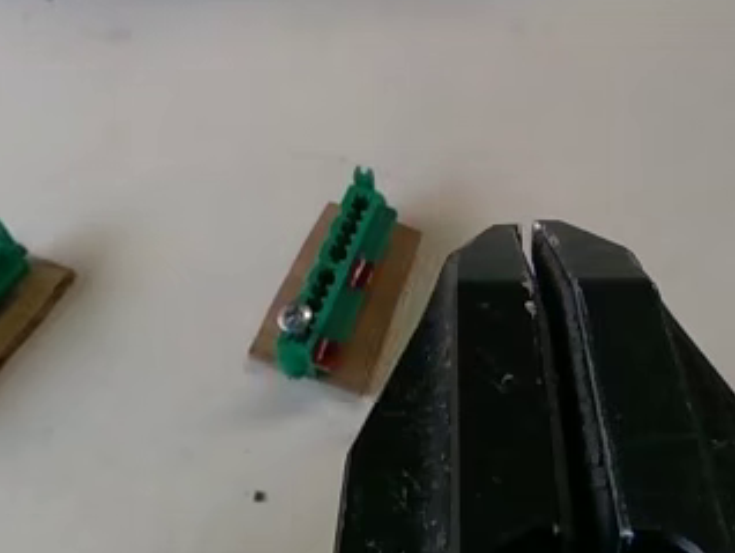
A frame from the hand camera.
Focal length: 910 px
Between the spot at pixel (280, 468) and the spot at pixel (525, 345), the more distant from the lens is the spot at pixel (280, 468).
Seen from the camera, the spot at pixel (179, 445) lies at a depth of 20 cm.
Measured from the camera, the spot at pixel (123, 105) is 25 cm away.
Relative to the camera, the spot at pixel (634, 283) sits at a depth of 8 cm.
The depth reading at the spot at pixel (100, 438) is 20 cm.
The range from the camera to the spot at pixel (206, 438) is 20 cm.
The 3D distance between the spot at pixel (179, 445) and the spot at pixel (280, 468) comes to 2 cm.
